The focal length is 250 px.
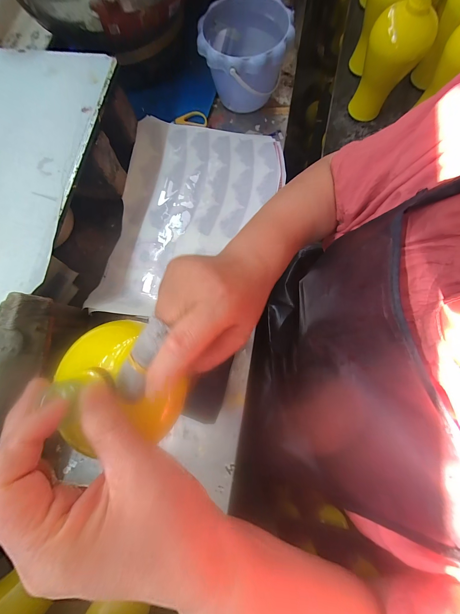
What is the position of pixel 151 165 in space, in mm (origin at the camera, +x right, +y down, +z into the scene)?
(-147, -267, 448)

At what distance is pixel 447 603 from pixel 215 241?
42.6cm

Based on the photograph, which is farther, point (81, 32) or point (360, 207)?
point (81, 32)

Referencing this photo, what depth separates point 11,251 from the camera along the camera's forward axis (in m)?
0.309

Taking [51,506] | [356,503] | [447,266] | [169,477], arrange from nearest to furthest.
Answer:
[51,506] < [169,477] < [447,266] < [356,503]

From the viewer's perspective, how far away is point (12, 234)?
31.2 cm

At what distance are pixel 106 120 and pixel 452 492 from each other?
54.8cm

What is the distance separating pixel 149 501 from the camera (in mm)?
134

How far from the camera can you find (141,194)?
1.453ft

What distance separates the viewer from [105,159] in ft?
1.197

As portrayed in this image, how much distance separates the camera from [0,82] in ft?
1.158

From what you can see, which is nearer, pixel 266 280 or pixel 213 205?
pixel 266 280

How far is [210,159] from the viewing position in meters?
0.449

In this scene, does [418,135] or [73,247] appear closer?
[418,135]

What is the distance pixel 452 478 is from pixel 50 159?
0.519 metres

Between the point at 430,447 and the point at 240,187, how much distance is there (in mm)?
434

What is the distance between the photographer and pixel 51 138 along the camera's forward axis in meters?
0.331

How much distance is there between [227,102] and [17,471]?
594 mm

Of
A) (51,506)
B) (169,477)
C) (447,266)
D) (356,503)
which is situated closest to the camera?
(51,506)

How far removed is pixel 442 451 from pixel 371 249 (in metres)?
0.146

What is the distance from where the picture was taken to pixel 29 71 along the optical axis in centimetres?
35.0

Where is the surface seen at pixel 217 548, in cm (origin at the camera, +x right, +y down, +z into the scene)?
(-0.7, 13.0, 14.6)

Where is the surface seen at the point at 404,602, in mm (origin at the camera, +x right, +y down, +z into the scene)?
(126, 212, 198)
